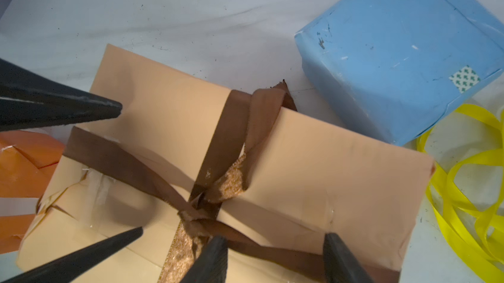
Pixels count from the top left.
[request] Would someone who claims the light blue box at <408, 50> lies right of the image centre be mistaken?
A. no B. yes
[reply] A
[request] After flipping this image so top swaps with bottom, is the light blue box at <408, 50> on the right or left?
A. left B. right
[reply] B
